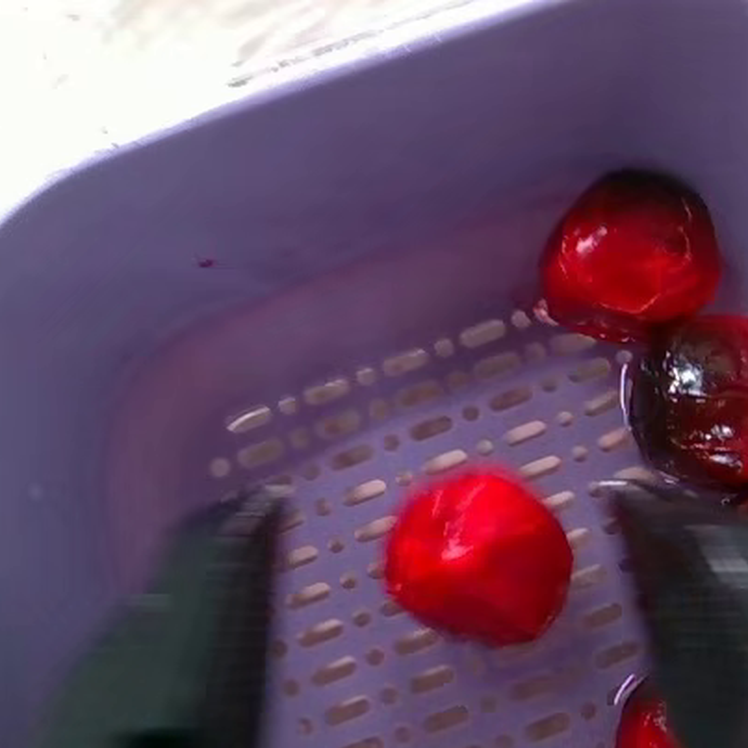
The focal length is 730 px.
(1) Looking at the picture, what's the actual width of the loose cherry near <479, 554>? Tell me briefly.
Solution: The loose cherry near <479, 554> is roughly 31 millimetres across.
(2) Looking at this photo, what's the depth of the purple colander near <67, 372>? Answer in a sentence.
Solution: The purple colander near <67, 372> appears at a camera distance of 125 millimetres.
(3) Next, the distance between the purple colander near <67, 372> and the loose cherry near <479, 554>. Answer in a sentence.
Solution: A straight line from the purple colander near <67, 372> to the loose cherry near <479, 554> would be 77 millimetres long.
